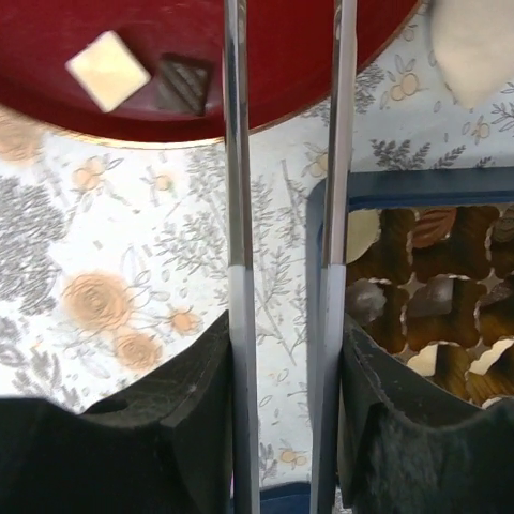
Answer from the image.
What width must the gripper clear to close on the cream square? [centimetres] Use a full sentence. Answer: The real-world width of the cream square is close to 2.8 centimeters.
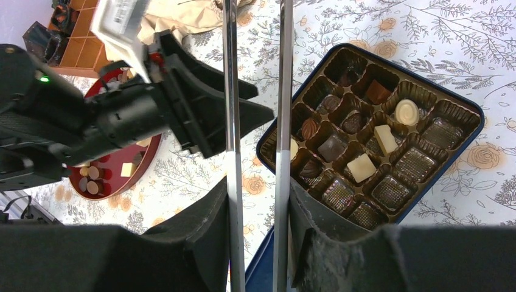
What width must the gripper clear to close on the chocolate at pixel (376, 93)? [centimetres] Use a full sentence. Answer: The real-world width of the chocolate at pixel (376, 93) is close to 2.5 centimeters.
